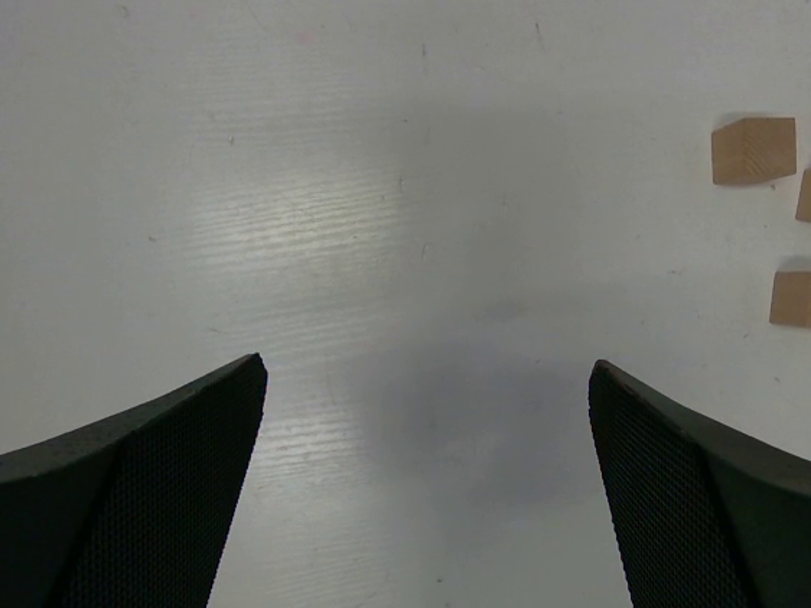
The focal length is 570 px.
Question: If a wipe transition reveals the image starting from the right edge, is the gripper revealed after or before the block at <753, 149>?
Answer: after

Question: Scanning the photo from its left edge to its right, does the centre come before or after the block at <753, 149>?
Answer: before

